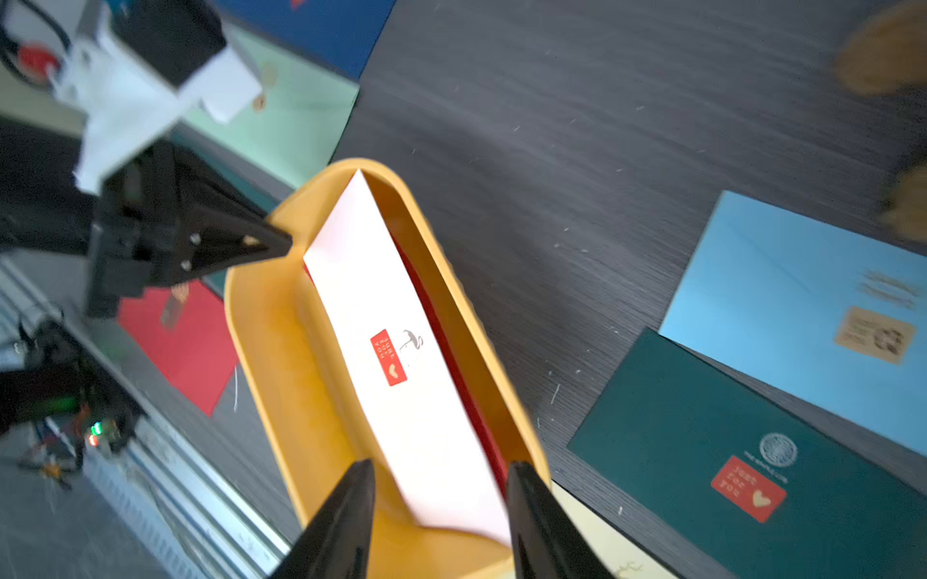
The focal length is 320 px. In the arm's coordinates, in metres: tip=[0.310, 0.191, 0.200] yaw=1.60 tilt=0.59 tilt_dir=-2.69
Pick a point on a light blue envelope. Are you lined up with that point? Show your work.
Light blue envelope: at (802, 300)
Where the gripper would land: (510, 372)
Error right in the image ≈ 0.200 m
Error up in the image ≈ 0.055 m
Image right, in the arm's axes = (cos(yaw), sin(yaw)) = (cos(1.60), sin(1.60)) = (-0.029, 1.000)
Image up, in the arm's axes = (-sin(yaw), cos(yaw)) = (-1.000, -0.029)
Move = error right * image right + error up * image up = 0.200 * (-0.029, 1.000) + 0.055 * (-1.000, -0.029) = (-0.061, 0.198) m
New position = tip + move = (0.310, 0.191) + (-0.061, 0.198) = (0.249, 0.389) m
Distance to move = sqrt((-0.061)^2 + 0.198^2) = 0.207 m
Lined up (within 0.02 m)? 0.207 >= 0.02, so no
